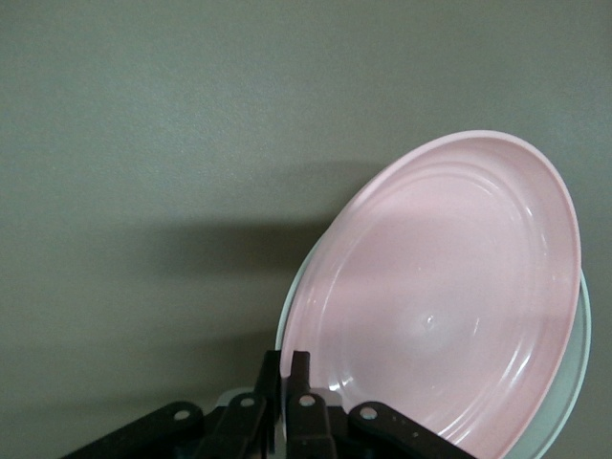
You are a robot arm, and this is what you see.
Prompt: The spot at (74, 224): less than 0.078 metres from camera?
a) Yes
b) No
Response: b

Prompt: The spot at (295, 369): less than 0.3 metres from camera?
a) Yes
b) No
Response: a

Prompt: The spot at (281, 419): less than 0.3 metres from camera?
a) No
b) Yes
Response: b

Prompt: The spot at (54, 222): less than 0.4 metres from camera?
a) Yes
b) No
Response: a

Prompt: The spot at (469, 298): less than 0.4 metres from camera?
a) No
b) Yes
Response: b

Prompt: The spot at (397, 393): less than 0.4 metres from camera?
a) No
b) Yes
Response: b

